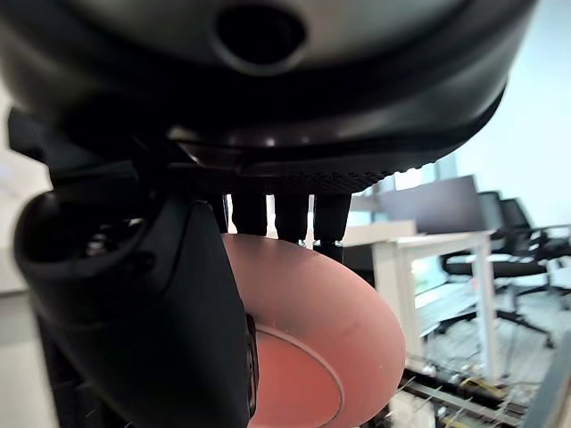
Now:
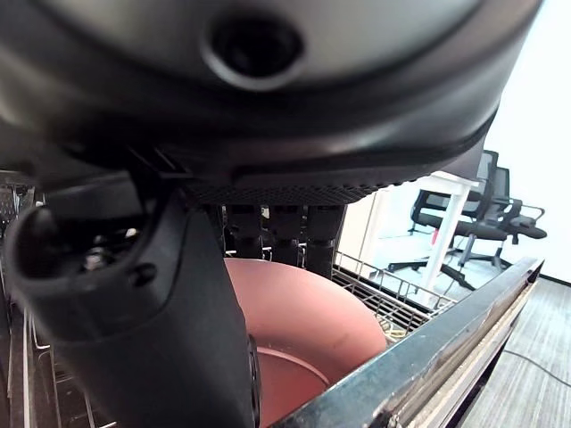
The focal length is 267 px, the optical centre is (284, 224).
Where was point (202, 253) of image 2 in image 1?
on the gripper
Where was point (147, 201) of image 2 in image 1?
on the gripper
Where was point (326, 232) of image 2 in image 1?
moved
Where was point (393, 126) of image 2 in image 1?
moved
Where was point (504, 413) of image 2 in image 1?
out of view
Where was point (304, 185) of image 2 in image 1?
on the gripper
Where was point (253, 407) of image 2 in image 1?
on the gripper
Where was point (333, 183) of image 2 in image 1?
on the gripper
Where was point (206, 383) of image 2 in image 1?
on the gripper
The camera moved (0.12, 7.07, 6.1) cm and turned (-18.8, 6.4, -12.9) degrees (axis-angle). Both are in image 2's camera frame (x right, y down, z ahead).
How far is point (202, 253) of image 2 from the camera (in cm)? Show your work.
Match in image 1: it moves with the camera, so can't triangulate
Depth ~ 6.1 cm
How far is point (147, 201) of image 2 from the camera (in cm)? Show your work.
Match in image 1: it moves with the camera, so can't triangulate
Depth ~ 5.3 cm
